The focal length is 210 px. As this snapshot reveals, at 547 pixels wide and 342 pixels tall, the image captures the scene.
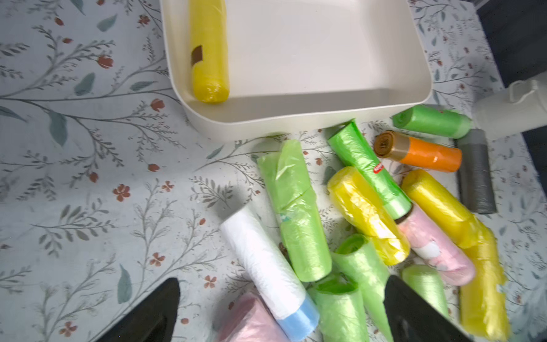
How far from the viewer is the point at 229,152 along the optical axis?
27.6cm

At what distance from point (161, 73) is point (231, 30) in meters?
0.117

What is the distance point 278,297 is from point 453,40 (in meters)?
0.648

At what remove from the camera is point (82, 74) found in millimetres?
246

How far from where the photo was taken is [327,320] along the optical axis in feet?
0.769

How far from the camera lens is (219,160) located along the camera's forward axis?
0.270 m

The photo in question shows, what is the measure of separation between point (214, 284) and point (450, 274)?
1.071 feet

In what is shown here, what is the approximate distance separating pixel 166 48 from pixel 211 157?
117 mm

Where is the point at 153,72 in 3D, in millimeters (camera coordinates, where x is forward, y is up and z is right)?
(268, 118, -153)

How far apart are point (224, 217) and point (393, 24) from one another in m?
0.390

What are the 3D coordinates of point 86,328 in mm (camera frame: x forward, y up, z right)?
(206, -142, -179)

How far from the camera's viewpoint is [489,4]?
0.535 metres

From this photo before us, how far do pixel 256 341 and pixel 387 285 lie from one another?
0.560 feet

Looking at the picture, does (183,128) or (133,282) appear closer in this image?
(133,282)

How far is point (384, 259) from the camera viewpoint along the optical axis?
0.262m

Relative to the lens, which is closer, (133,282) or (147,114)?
(133,282)

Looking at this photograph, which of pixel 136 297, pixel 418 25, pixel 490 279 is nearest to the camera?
pixel 136 297

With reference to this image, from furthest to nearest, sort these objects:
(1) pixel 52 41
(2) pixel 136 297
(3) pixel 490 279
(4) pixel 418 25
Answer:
(4) pixel 418 25
(3) pixel 490 279
(1) pixel 52 41
(2) pixel 136 297

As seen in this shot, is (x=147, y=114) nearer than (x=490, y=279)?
Yes

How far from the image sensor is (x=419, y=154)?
317 millimetres

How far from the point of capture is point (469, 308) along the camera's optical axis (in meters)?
0.307

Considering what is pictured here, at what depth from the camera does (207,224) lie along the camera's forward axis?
25.2 centimetres

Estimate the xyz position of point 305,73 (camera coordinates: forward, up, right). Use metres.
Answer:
(0.329, 0.146, 0.052)
